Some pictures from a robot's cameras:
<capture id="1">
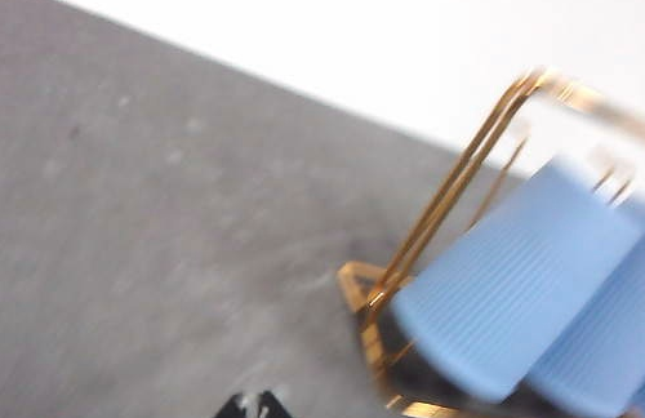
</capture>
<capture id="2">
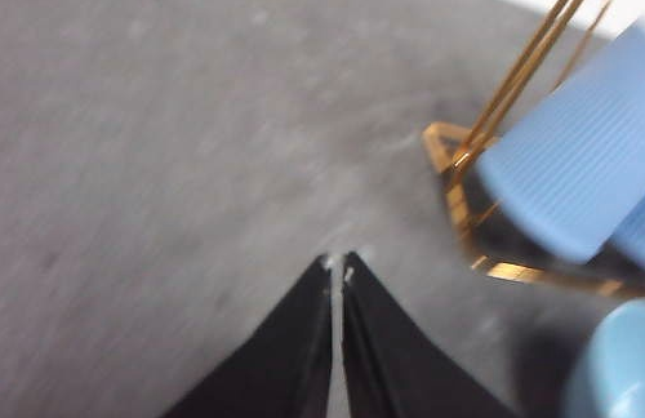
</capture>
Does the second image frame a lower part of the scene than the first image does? yes
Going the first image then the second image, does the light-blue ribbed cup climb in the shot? yes
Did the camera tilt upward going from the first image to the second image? no
